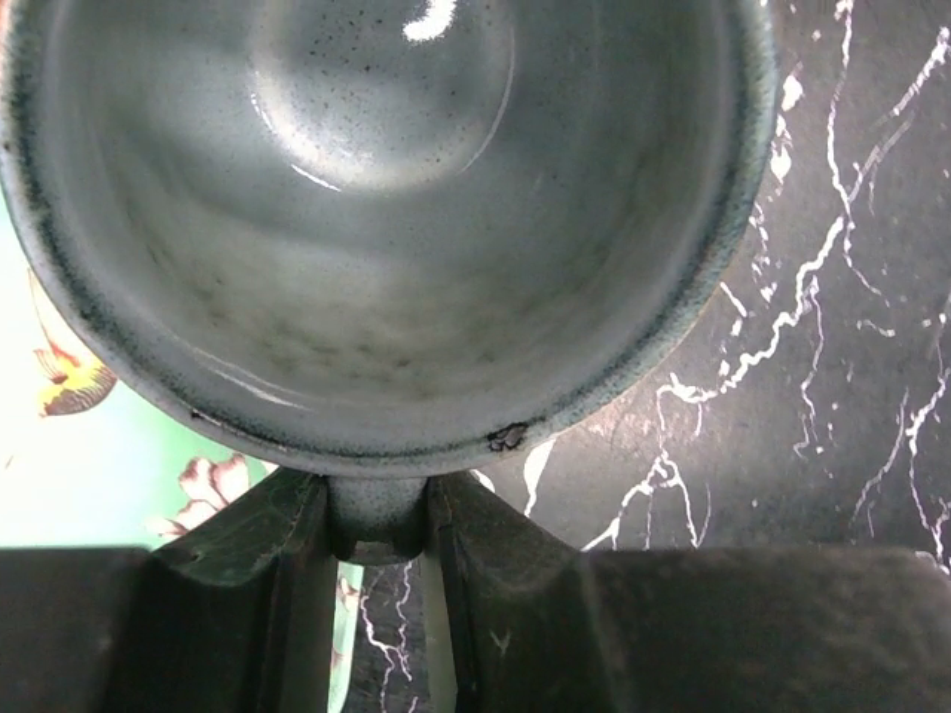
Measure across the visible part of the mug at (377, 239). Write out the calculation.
Physical span: about 9.3 cm
Endpoints: (20, 239), (739, 239)
Apparent span = 739 - 20 = 719 px
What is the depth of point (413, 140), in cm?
13.1
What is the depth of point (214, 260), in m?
0.109
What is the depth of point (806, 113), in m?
0.204
